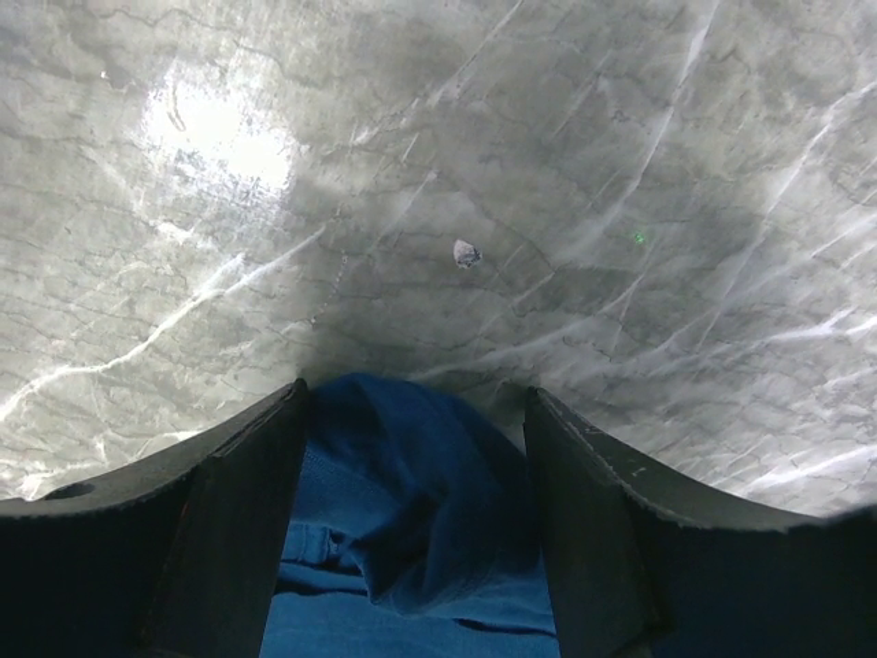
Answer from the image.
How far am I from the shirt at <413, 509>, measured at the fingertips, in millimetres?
35 mm

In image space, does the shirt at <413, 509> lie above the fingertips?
no

